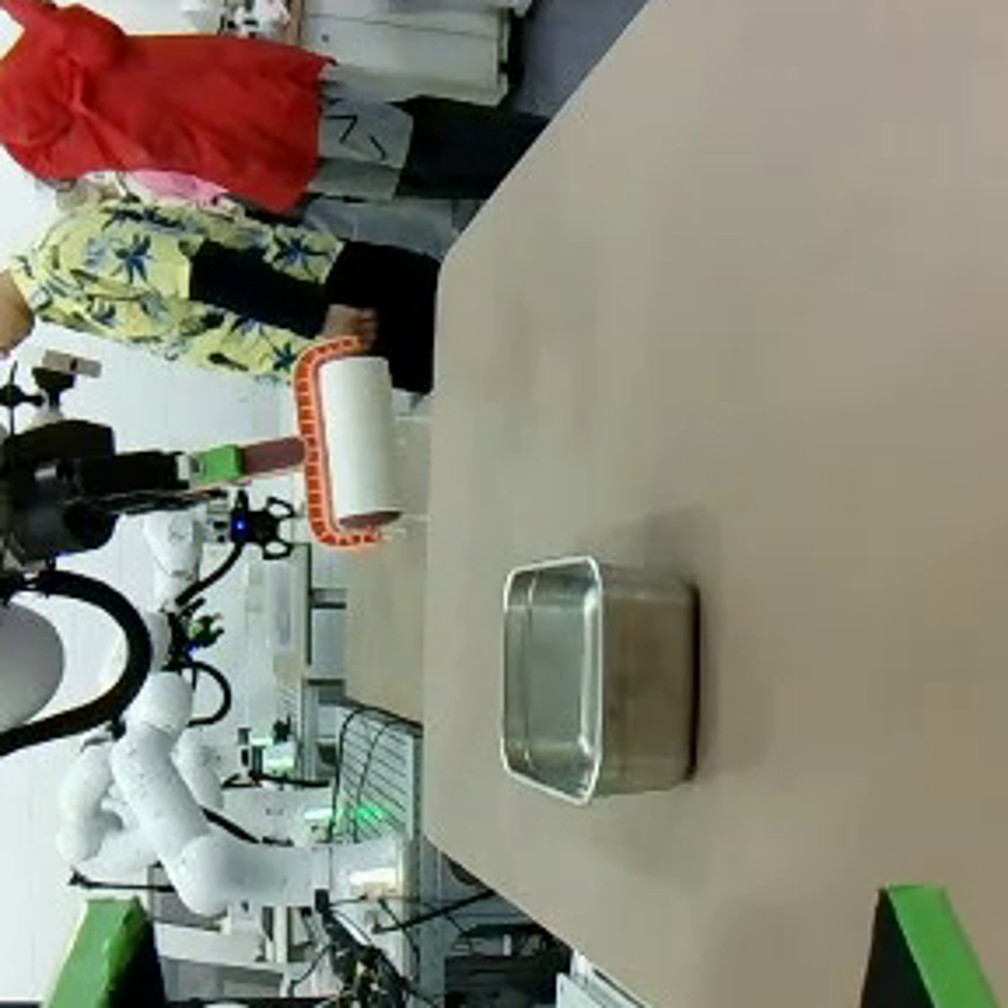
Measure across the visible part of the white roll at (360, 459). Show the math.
Actual size ~ 10.6 cm
Opposite edges: (352, 358), (366, 525)
Size in pixels = sqrt((366 - 352)**2 + (525 - 358)**2) = 168 px
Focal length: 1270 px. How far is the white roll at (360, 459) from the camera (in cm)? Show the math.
Depth = focal length * actual size / size in pixels = 1270 * 10.6 / 168 = 80.1 cm
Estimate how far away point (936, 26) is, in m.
0.44
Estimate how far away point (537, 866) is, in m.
0.88
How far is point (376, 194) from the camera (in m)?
3.24
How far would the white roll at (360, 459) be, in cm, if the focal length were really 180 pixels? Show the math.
Depth = focal length * actual size / size in pixels = 180 * 10.6 / 168 = 11.4 cm
